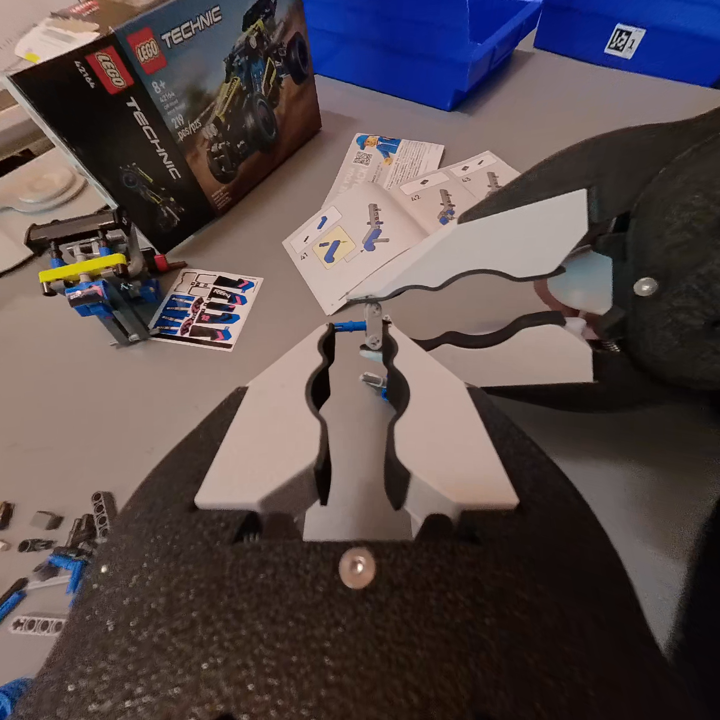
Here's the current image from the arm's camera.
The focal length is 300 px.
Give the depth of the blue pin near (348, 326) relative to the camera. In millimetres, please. 144
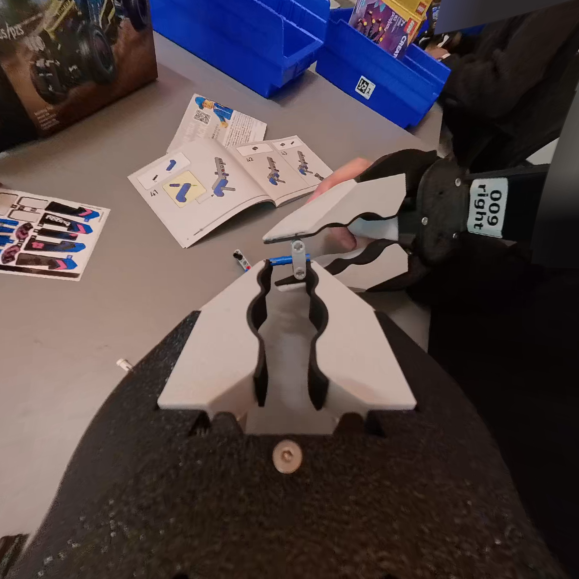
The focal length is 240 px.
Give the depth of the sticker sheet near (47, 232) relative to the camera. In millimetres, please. 203
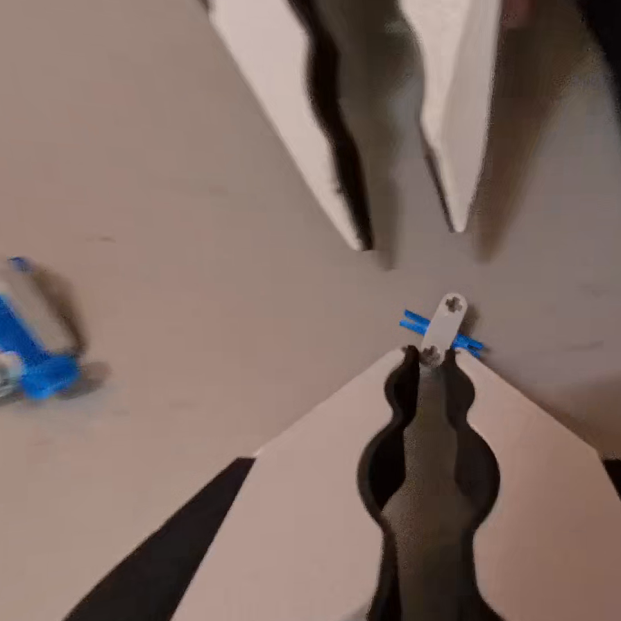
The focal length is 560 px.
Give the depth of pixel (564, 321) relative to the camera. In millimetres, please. 156
